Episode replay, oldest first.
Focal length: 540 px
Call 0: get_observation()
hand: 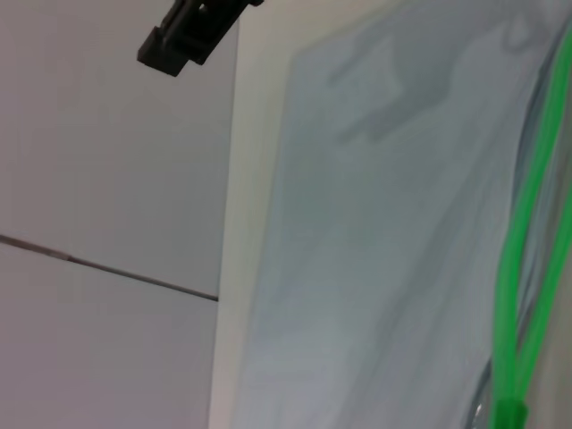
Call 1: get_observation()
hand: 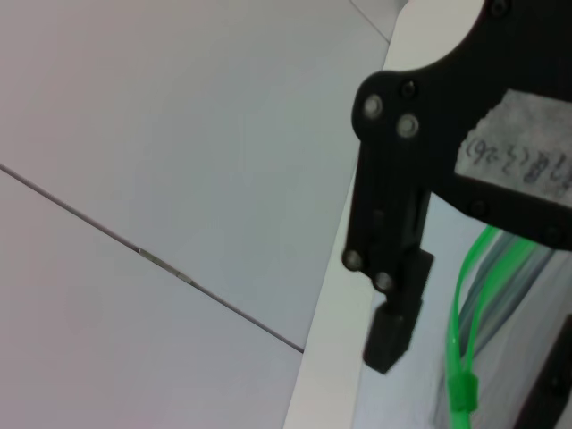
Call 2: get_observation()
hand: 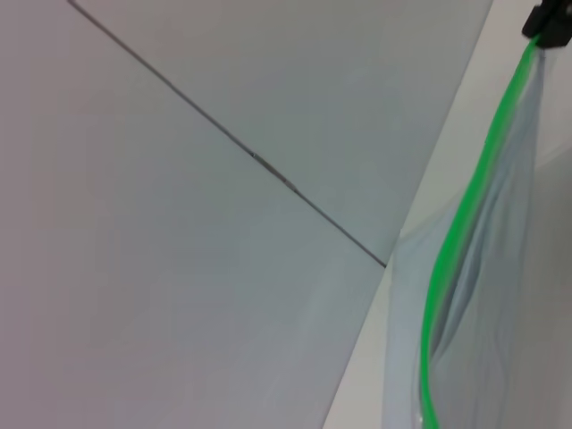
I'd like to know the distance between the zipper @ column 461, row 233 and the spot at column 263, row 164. 17.6 cm.
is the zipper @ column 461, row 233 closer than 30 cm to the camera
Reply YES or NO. NO.
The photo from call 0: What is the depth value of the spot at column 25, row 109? 35.9 cm.
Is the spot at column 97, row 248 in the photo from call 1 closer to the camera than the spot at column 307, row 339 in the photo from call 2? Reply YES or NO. YES.
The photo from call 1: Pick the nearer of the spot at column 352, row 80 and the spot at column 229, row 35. The spot at column 229, row 35.
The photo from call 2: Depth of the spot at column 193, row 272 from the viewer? 38.7 cm.
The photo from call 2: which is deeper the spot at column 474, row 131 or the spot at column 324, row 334 The spot at column 474, row 131.
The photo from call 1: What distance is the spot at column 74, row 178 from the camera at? 35.8 cm.
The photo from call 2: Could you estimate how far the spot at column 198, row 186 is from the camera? 39.4 cm.
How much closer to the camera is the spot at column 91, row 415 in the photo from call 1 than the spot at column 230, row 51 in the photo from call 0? 20.7 cm.
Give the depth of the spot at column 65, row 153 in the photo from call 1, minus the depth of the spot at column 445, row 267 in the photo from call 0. 6.7 cm.
